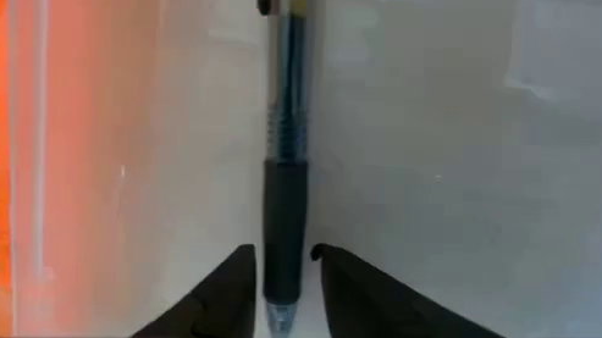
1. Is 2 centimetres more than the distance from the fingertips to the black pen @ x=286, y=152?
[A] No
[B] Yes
A
